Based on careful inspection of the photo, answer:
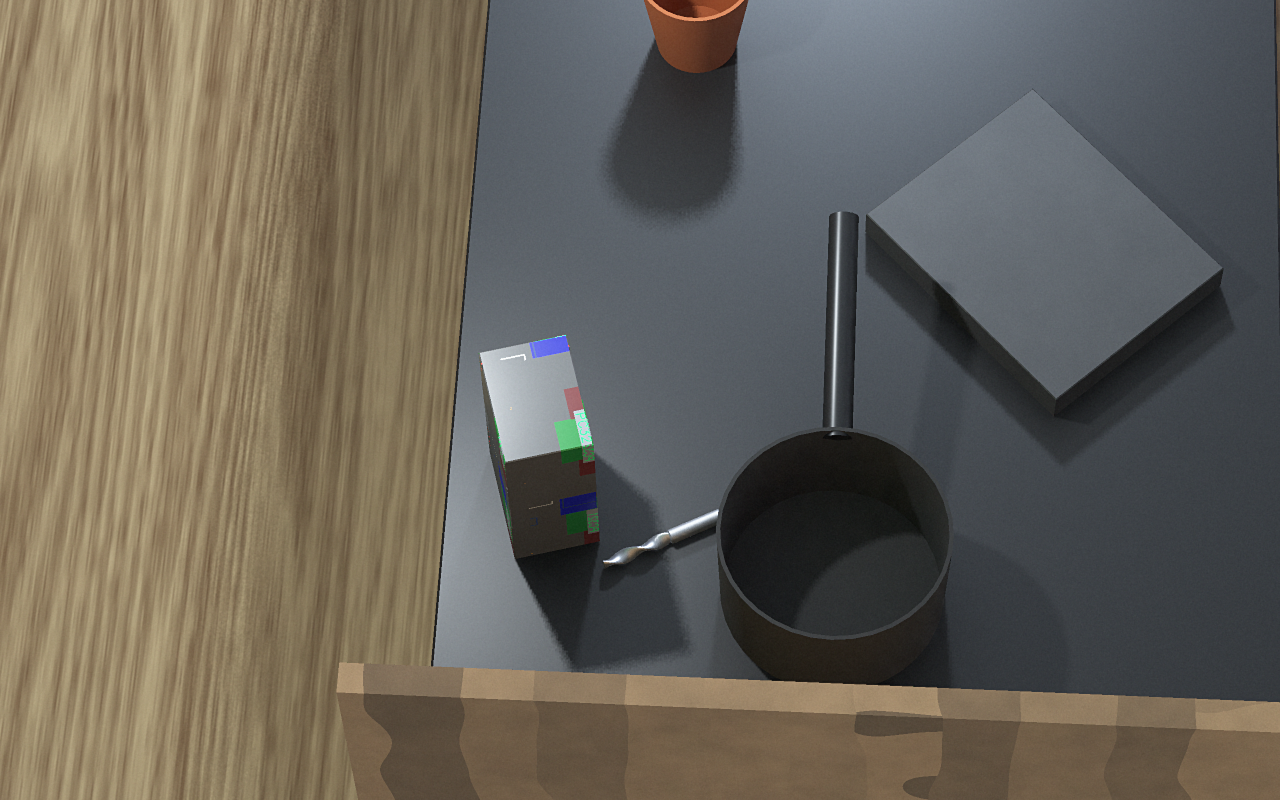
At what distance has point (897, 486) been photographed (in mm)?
3106

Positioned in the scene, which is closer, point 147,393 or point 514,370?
point 514,370

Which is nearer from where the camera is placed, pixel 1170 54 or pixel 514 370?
pixel 514 370

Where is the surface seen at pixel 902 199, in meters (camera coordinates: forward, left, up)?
(3.236, -0.201, 0.153)

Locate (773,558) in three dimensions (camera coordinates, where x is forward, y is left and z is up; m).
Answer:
(3.121, -0.098, -0.117)

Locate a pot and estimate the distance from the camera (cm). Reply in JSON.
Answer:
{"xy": [834, 530], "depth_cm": 313.0}

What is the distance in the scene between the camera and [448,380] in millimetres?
4061

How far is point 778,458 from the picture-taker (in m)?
3.083

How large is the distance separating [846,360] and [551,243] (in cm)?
29.2

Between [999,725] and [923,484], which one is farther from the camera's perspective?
[923,484]

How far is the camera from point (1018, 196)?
323.5cm

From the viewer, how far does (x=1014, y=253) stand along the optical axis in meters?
3.211

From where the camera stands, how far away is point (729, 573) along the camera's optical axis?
3.015 metres

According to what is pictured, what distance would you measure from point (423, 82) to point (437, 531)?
0.500 meters

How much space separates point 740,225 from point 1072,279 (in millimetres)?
260

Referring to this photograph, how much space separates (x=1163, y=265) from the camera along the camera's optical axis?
3204 millimetres

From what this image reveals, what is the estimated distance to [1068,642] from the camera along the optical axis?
308.8cm

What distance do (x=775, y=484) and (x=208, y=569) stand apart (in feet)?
3.277
